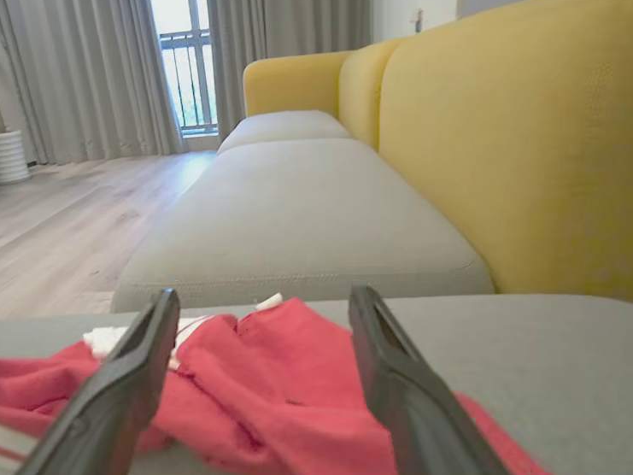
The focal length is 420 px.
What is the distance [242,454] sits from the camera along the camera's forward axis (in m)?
0.204

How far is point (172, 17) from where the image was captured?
3390 mm

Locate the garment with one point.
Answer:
(266, 387)

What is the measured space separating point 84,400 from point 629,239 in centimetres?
61.2

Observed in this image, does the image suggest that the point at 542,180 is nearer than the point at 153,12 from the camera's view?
Yes

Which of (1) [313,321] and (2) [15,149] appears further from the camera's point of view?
(2) [15,149]

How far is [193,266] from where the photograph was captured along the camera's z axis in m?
0.592

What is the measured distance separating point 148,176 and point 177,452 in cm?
279.4

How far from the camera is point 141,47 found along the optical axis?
3290mm

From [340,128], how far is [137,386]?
6.037 ft

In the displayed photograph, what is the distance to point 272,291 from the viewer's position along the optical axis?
0.575 meters

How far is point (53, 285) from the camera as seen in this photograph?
129.0 centimetres

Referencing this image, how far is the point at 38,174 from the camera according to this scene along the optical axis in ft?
9.970

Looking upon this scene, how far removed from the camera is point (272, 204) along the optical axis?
794 millimetres

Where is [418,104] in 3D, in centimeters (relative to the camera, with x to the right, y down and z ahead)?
(24.0, -31.8, 107.7)

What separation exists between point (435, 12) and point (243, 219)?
158.0 centimetres

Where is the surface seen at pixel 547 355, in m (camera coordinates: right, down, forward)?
(0.178, 0.092, 0.344)

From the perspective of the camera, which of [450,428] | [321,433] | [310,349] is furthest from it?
[310,349]
